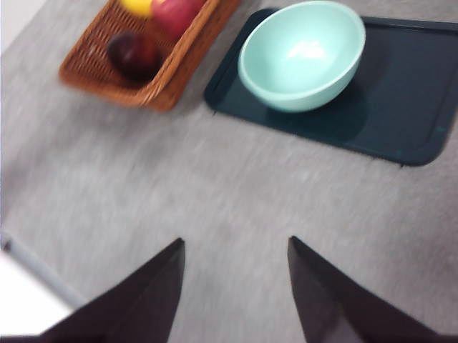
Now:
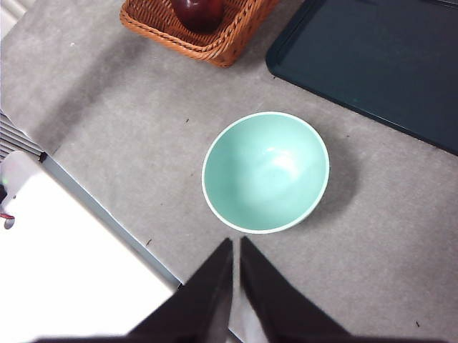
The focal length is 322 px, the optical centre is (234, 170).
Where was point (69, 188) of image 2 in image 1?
[17, 257]
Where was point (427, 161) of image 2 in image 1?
[368, 172]
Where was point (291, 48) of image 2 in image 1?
[226, 84]
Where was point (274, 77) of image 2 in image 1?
[215, 112]
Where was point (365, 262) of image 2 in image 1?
hidden
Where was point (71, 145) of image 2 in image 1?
[19, 212]
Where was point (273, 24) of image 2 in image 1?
[208, 64]
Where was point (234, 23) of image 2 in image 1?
[165, 65]
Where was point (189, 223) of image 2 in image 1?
hidden
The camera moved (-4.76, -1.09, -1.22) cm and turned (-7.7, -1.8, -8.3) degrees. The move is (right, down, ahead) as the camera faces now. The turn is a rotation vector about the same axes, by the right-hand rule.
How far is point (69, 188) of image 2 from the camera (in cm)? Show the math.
Match in image 1: (17, 257)
Lens distortion: small
With the camera's turn undone = (17, 257) rotated by (7.7, 1.8, 8.3) degrees = (29, 181)
Parallax in x = 29 - 69 = -40 px
Pixels from centre = 29 - 234 = -205 px
Depth = (focal length × move right - pixels from centre × move ahead) / parallax = (322 × (-4.76) - (-205) × (-1.22)) / (-40) = (-1532.72 - 250.1) / (-40) = -1782.82 / (-40) = 44.6 cm
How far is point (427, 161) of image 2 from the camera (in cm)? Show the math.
Match in image 1: (368, 172)
Lens distortion: small
With the camera's turn undone = (368, 172) rotated by (7.7, 1.8, 8.3) degrees = (382, 149)
Parallax in x = 382 - 427 = -45 px
Pixels from centre = 382 - 234 = 148 px
Depth = (focal length × move right - pixels from centre × move ahead) / parallax = (322 × (-4.76) - 148 × (-1.22)) / (-45) = (-1532.72 - (-180.56)) / (-45) = -1352.16 / (-45) = 30.0 cm
